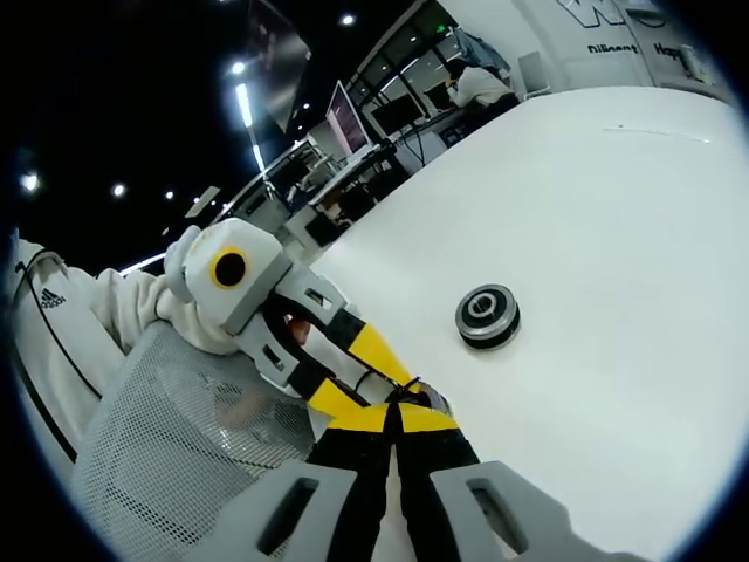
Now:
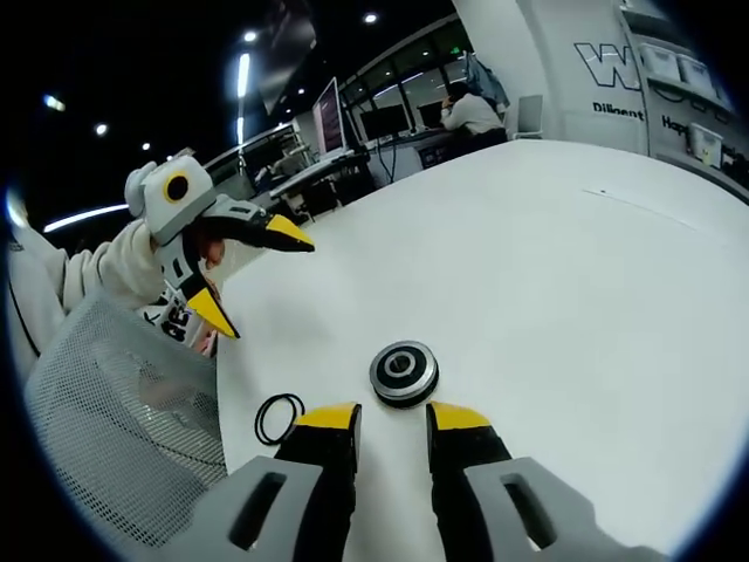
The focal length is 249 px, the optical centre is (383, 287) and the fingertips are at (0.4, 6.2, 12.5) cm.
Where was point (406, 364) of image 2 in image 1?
[488, 304]
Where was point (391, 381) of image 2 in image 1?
[476, 321]
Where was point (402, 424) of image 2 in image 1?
[490, 364]
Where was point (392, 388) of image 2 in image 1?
[478, 327]
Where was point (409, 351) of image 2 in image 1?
[489, 292]
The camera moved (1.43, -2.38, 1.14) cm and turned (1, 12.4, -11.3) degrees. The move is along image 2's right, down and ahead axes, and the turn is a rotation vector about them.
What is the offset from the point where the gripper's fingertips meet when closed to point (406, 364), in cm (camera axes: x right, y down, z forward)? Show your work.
Same point in image 1: (488, 304)
Lens distortion: small
Without the rotation = (488, 304) rotated by (-1, -12.4, 11.3) degrees = (424, 321)
Disparity in y = 321 − 364 = -43 px
Pixels from centre = 321 − 287 = 34 px
Depth = (focal length × move down − pixels from centre × move ahead) / disparity = (249 × (-2.38) − 34 × 1.14) / (-43) = (-592.62 − 38.76) / (-43) = -631.38 / (-43) = 14.7 cm
Right of the camera ≈ 1.4 cm
Down from the camera ≈ 4.7 cm
From the fingertips = (right, down, depth) − fingertips = (1.4, 4.7, 14.7) − (0.4, 6.2, 12.5) = (1.0, -1.5, 2.2) cm
Between the fingers? no
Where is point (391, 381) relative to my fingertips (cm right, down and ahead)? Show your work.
Same point in image 1: (476, 321)
Lens distortion: small
Without the rotation = (476, 321) rotated by (-1, -12.4, 11.3) degrees = (411, 335)
Disparity in y = 335 − 381 = -46 px
Pixels from centre = 335 − 287 = 48 px
Depth = (focal length × move down − pixels from centre × move ahead) / disparity = (249 × (-2.38) − 48 × 1.14) / (-46) = (-592.62 − 54.72) / (-46) = -647.34 / (-46) = 14.1 cm
Right of the camera ≈ 0.5 cm
Down from the camera ≈ 5.6 cm
From the fingertips = (right, down, depth) − fingertips = (0.5, 5.6, 14.1) − (0.4, 6.2, 12.5) = (0.1, -0.6, 1.6) cm
Between the fingers? no
